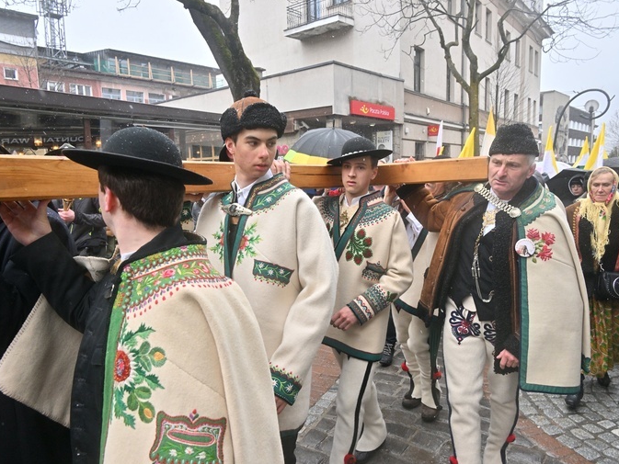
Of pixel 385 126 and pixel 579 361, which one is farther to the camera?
pixel 385 126

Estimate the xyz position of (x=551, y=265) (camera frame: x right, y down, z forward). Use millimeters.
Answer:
(1397, 191, 2534)

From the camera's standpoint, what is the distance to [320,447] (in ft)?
10.7

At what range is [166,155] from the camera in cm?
137

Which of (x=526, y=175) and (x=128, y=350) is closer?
(x=128, y=350)

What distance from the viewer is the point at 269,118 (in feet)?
7.10

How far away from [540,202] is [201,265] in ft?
7.08

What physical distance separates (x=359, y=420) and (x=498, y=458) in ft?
2.99

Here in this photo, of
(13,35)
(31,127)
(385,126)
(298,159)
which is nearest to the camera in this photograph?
(298,159)

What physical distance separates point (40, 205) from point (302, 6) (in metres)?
22.7

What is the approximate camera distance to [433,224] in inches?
130

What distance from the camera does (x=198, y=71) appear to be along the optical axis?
159 ft

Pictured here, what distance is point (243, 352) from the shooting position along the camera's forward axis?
4.23 ft

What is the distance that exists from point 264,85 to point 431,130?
8.43m

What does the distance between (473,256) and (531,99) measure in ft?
122

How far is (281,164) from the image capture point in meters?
2.43

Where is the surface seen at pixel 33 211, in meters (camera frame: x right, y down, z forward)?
(-1.06, -0.08, 1.70)

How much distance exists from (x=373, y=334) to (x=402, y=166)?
1.08 m

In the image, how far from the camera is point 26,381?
1.63 meters

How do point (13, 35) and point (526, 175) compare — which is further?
point (13, 35)

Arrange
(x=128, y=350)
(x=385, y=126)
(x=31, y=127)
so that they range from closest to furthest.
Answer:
1. (x=128, y=350)
2. (x=31, y=127)
3. (x=385, y=126)

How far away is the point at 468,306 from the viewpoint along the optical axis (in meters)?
2.78

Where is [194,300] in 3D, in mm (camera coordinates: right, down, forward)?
(-322, 193, 1242)
